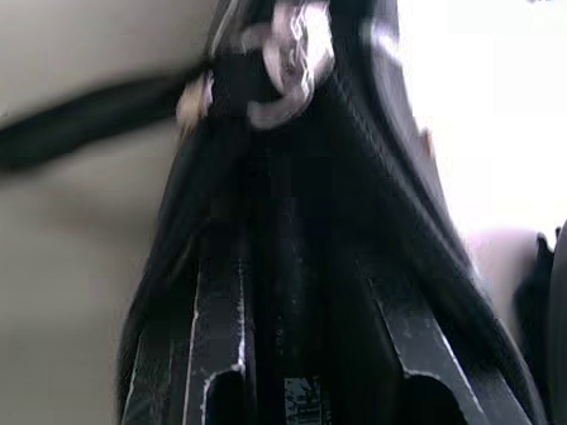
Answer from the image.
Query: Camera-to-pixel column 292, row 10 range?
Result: I'd say 81 millimeters.
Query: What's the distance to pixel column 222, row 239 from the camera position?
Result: Around 74 millimeters.
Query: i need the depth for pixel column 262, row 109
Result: Roughly 79 millimeters from the viewpoint.
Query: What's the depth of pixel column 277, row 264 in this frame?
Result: Roughly 76 millimeters from the viewpoint.
